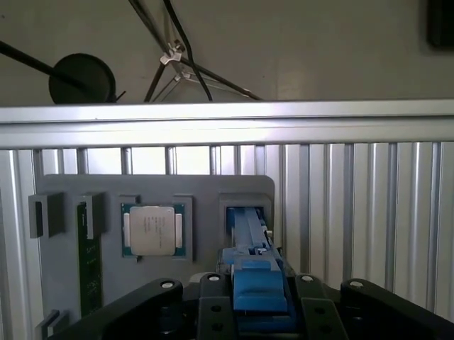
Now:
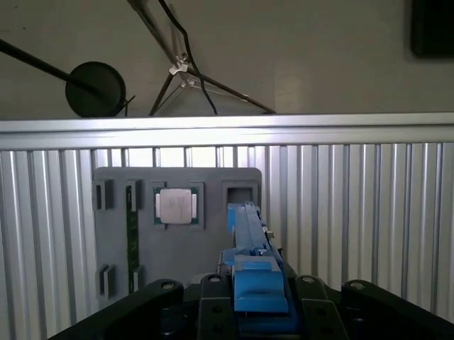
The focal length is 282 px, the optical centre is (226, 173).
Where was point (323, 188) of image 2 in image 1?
[359, 203]
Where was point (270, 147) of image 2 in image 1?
[286, 147]
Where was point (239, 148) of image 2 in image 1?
[242, 148]
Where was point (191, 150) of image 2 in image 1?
[175, 150]
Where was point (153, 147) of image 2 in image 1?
[123, 147]
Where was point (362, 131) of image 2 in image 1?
[411, 124]
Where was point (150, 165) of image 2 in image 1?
[118, 171]
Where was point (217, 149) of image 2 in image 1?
[212, 148]
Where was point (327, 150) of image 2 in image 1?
[364, 151]
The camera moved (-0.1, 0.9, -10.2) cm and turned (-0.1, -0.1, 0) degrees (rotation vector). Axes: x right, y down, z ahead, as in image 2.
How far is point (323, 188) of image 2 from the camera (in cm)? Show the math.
Match in image 1: (359, 203)
Lens distortion: small
With the camera's turn undone = (359, 203) rotated by (0.1, 0.1, 0) degrees = (360, 203)
Disparity in x = 360 - 323 = 37 px
Pixels from centre = 360 - 226 = 134 px
Depth = (focal length * move right - pixels from centre * move ahead) / disparity = (282 * (-0.1) - 134 * (-10.2)) / 37 = (-28.2 - (-1366.8)) / 37 = 1338.6 / 37 = 36.2 cm
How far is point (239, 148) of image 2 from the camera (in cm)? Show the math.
Match in image 1: (242, 148)
Lens distortion: small
With the camera's turn undone = (242, 148) rotated by (0.1, 0.1, 0) degrees = (242, 148)
Disparity in x = 242 - 239 = 3 px, too small to triangulate
Depth ≈ 36.2 cm
